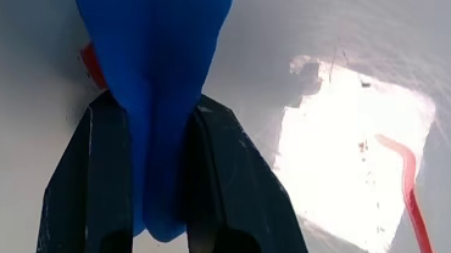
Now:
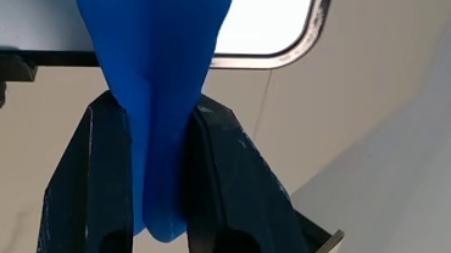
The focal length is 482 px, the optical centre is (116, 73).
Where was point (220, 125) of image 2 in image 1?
on the gripper
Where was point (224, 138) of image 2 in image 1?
on the gripper
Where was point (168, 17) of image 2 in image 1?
moved
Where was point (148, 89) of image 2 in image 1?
moved
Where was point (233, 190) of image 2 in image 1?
on the gripper
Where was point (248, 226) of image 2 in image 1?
on the gripper
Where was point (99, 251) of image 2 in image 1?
on the gripper
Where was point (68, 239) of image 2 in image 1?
on the gripper
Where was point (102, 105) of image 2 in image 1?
on the gripper
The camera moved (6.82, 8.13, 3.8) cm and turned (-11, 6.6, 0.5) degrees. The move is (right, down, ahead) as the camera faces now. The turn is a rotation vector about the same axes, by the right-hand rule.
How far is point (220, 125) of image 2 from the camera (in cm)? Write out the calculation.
Match in image 1: it moves with the camera, so can't triangulate
Estimated depth ≈ 10.1 cm
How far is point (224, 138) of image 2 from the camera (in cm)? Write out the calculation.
Match in image 1: it moves with the camera, so can't triangulate
Estimated depth ≈ 9.8 cm
